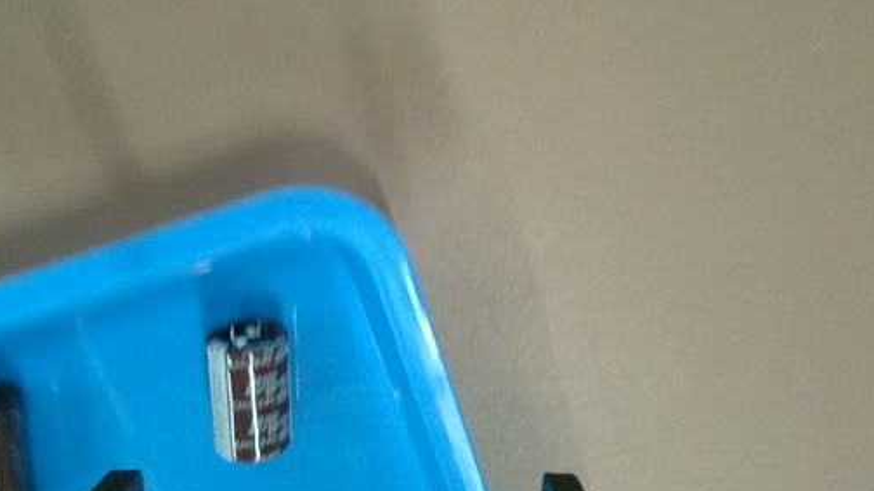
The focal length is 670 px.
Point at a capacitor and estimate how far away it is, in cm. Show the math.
Pixel: (247, 351)
Edge pixels: (245, 321), (255, 462)
Size in pixels = √((255 − 245)² + (462 − 321)²) = 141 px
True size ≈ 5.3 cm
Depth = focal length × true size ÷ size in pixels = 670 × 5.3 ÷ 141 = 25.2 cm
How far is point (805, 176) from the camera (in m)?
0.251
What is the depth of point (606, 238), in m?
0.256
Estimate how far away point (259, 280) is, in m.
0.255
